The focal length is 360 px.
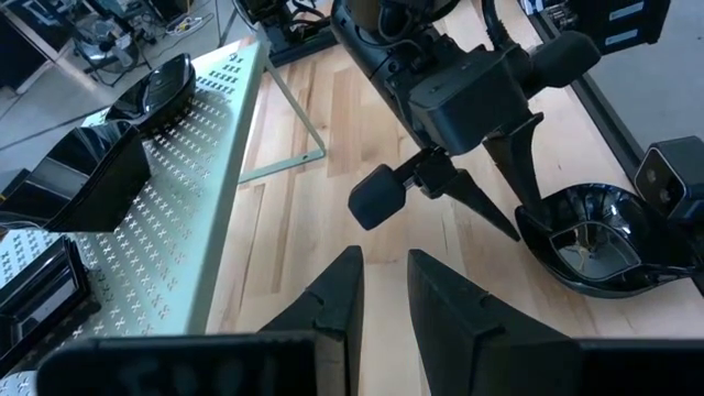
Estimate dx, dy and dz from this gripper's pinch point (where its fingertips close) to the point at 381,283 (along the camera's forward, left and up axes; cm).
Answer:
(20.4, -1.3, -5.3)

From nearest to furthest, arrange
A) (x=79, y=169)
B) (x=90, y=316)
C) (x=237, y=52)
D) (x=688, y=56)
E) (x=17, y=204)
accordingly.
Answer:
(x=90, y=316) < (x=17, y=204) < (x=79, y=169) < (x=237, y=52) < (x=688, y=56)

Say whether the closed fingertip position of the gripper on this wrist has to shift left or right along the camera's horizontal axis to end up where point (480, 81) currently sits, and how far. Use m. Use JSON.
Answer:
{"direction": "right", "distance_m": 0.053}

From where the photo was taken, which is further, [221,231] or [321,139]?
[321,139]

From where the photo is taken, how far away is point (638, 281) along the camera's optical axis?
220 mm

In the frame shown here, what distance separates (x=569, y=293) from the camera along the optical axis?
0.25m

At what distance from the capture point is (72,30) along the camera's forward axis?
351.8 centimetres

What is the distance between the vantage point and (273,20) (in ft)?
1.91

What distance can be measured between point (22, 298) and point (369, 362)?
22.8 centimetres

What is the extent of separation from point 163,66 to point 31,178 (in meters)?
0.13

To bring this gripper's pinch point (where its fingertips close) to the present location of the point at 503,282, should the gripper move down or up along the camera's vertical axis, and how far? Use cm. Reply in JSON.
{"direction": "down", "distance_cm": 4.4}

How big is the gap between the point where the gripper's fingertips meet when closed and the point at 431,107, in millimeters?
106

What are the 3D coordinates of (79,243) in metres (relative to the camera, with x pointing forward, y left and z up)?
(0.252, 0.197, -0.030)

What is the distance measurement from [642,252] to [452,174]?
0.432ft

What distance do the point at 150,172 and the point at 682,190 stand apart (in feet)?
1.19

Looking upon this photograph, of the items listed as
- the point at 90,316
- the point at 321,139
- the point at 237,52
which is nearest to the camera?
the point at 90,316

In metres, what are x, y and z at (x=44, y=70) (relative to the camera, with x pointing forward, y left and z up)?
(4.347, 3.833, 1.610)

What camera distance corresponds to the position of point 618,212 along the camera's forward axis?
24.5 cm

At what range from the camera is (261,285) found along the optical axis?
362 mm

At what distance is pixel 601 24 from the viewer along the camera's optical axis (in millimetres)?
557

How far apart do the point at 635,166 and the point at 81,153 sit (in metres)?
0.44

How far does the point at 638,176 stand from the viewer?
0.26 m

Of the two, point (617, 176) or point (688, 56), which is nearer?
point (617, 176)

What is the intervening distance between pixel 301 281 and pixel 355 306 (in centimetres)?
28.0

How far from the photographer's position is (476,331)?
6.1cm

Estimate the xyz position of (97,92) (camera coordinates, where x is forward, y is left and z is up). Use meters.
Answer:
(3.397, 2.487, 1.046)

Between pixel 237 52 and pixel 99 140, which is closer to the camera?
pixel 99 140
